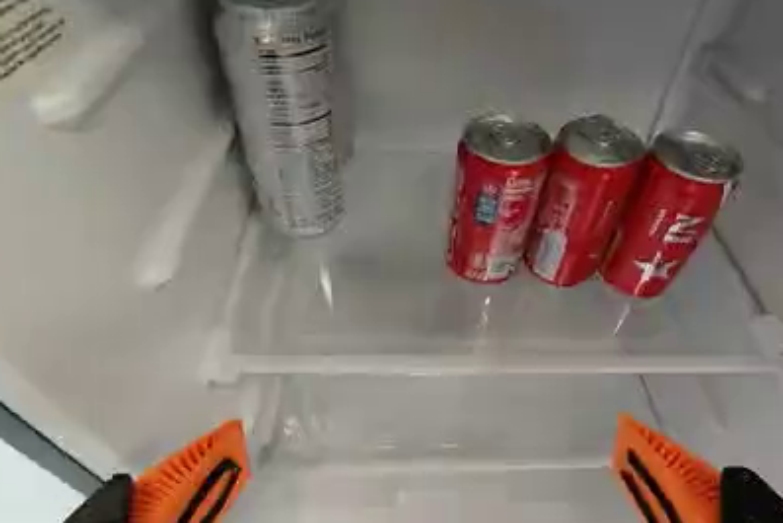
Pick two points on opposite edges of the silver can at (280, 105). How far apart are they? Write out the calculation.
Physical span ~ 6.2 cm
Opposite edges: (235, 115), (332, 94)
Span in the image = sqrt((332 - 235)**2 + (115 - 94)**2) = 99 px
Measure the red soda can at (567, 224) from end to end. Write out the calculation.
Physical span ~ 11.1 cm
Opposite edges: (543, 279), (613, 123)
Span in the image = sqrt((613 - 543)**2 + (279 - 123)**2) = 171 px
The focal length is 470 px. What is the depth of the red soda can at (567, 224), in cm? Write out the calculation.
Depth = focal length * physical span / span in the image = 470 * 11.1 / 171 = 30.5 cm
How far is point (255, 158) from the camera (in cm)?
31.9
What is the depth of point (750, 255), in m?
0.363
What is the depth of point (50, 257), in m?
0.165
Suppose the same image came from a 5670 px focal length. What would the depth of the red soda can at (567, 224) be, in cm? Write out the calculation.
Depth = focal length * physical span / span in the image = 5670 * 11.1 / 171 = 368.1 cm
